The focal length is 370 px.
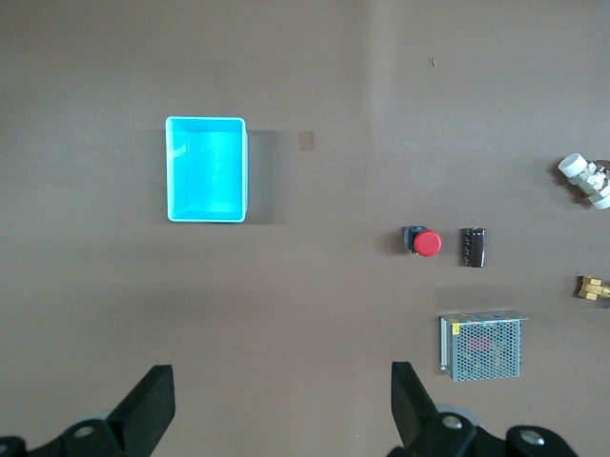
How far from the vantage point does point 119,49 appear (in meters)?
0.557

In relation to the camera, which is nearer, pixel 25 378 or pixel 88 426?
pixel 88 426

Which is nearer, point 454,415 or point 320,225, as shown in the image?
point 454,415

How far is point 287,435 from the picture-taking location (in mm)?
635

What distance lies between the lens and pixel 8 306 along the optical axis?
1.965 feet

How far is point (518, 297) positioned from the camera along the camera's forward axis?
0.616 metres

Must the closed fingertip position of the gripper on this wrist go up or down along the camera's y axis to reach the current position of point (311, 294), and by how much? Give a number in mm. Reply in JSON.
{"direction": "down", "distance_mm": 40}

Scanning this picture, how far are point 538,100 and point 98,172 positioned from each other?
70.3cm

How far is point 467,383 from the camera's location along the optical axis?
63.1 centimetres

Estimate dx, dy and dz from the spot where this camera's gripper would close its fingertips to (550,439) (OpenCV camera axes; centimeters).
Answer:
(7.2, -0.9, -7.1)

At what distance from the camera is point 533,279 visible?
61.3 cm

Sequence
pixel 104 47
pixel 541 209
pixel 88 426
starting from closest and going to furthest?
pixel 88 426, pixel 104 47, pixel 541 209

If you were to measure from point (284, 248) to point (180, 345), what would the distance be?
238mm

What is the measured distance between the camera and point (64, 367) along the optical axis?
2.012 feet

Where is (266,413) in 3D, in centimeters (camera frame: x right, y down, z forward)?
(-7.1, 31.1, 63.0)

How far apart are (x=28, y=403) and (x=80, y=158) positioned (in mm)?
423

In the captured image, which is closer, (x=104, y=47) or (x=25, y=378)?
(x=104, y=47)

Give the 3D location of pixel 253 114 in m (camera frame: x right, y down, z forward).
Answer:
(-0.085, -0.183, 0.573)

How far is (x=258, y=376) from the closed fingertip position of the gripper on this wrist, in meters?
0.497

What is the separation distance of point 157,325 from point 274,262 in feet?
0.726

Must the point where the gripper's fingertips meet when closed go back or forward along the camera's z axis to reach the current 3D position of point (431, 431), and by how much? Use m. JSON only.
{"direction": "back", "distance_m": 0.063}

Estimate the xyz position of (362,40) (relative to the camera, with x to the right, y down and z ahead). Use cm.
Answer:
(8.4, -29.5, 56.3)

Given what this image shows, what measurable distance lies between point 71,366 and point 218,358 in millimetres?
246

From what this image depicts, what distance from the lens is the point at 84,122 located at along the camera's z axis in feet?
1.866

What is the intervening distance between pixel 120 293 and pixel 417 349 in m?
0.503

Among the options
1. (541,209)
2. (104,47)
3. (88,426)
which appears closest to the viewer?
(88,426)

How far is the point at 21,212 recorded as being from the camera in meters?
0.582
